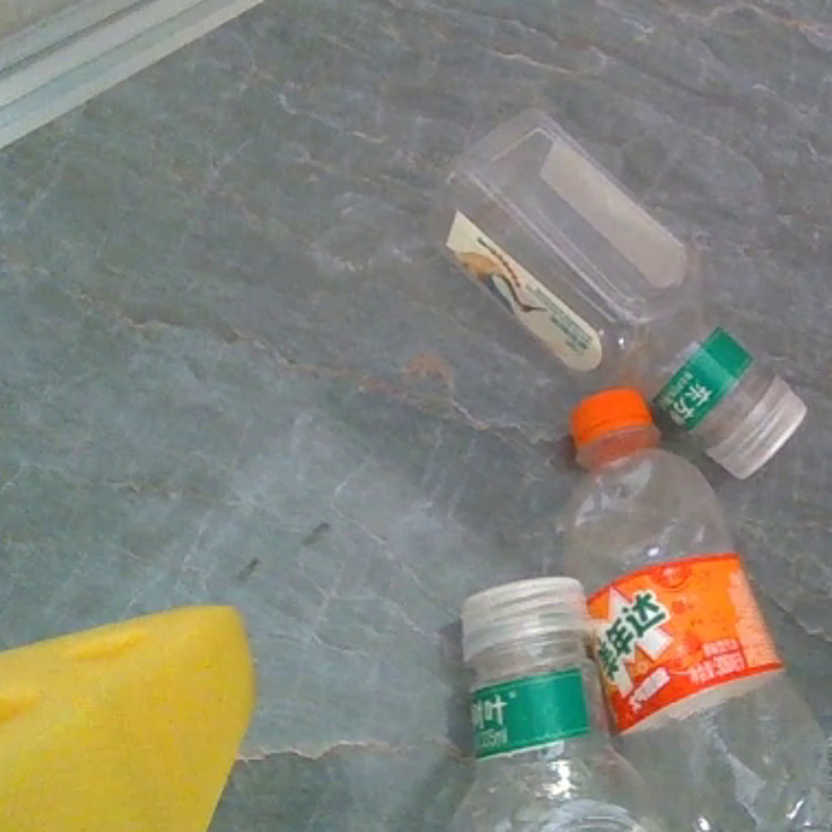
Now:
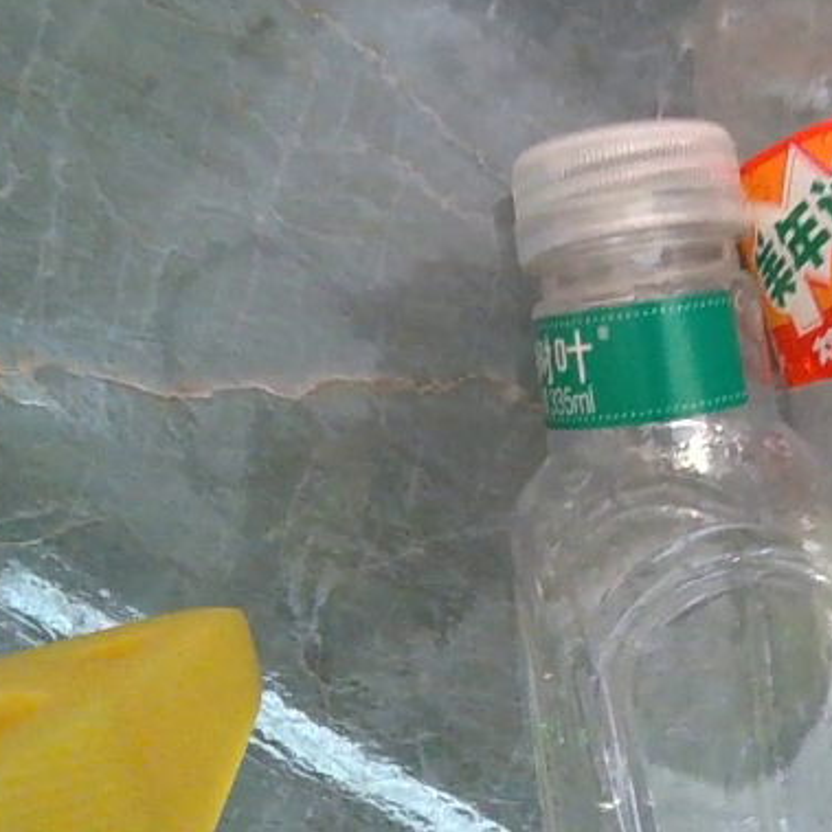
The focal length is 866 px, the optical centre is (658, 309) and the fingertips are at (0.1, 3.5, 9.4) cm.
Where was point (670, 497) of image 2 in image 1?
[546, 793]
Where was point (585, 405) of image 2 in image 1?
[501, 738]
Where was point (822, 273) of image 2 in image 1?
[630, 657]
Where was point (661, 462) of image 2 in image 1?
[542, 771]
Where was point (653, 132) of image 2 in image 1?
[539, 584]
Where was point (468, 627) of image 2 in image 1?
out of view
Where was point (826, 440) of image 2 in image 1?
[640, 762]
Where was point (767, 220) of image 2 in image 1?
[601, 629]
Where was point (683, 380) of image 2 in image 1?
[553, 720]
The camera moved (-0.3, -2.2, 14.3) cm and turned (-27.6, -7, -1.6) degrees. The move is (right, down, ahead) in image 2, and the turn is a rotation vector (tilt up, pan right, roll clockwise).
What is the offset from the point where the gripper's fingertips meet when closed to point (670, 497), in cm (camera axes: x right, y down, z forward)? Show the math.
Same point in image 1: (546, 793)
Lens distortion: small
Corrected for the turn = (546, 793) rotated by (27.6, 7, 1.6) degrees = (655, 330)
Shift in y = 330 - 497 = -167 px
Pixels from centre = 330 - 309 = 21 px
Depth = (focal length × move down - pixels from centre × move ahead) / shift = (866 × (-2.2) - 21 × 14.3) / (-167) = (-1905.2 - 300.3) / (-167) = -2205.5 / (-167) = 13.2 cm
Right of the camera = (x - centre x) × depth / focal length = (670 - 658) × 13.2 / 866 = 0.2 cm
Down from the camera = (y - centre y) × depth / focal length = (497 - 309) × 13.2 / 866 = 2.9 cm
From the fingertips = (right, down, depth) - fingertips = (0.2, 2.9, 13.2) - (0.1, 3.5, 9.4) = (0.1, -0.6, 3.8) cm
Is that point where the fingertips would close? no
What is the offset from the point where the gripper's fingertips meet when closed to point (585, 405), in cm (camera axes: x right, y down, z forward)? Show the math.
Same point in image 1: (501, 738)
Lens distortion: small
Corrected for the turn = (501, 738) rotated by (27.6, 7, 1.6) degrees = (616, 285)
Shift in y = 285 - 405 = -120 px
Pixels from centre = 285 - 309 = -24 px
Depth = (focal length × move down - pixels from centre × move ahead) / shift = (866 × (-2.2) - (-24) × 14.3) / (-120) = (-1905.2 - (-343.2)) / (-120) = -1562 / (-120) = 13.0 cm
Right of the camera = (x - centre x) × depth / focal length = (585 - 658) × 13.0 / 866 = -1.1 cm
Down from the camera = (y - centre y) × depth / focal length = (405 - 309) × 13.0 / 866 = 1.4 cm
From the fingertips = (right, down, depth) - fingertips = (-1.1, 1.4, 13.0) - (0.1, 3.5, 9.4) = (-1.2, -2.1, 3.6) cm
Is that point where the fingertips would close? no
